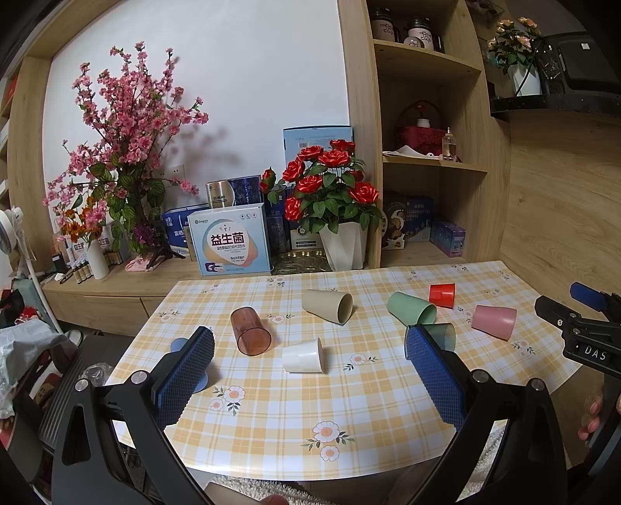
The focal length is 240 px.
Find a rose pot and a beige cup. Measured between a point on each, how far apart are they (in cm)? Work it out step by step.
Rose pot: pixel (346, 248), depth ≈ 73.7 cm
Beige cup: pixel (333, 305), depth ≈ 49.6 cm
Gap in the image plane ≈ 14.7 cm
Depth gap = 73.7 - 49.6 = 24.1 cm
Straight-line distance = sqrt(gap in the image plane^2 + depth gap^2) = sqrt(14.7^2 + 24.1^2) = 28.2 cm
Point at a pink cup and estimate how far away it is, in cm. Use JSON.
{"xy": [496, 321], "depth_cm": 38.4}
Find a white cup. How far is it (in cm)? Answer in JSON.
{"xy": [300, 358], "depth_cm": 37.8}
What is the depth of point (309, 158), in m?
0.624
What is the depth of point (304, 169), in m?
0.626
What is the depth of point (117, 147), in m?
0.639
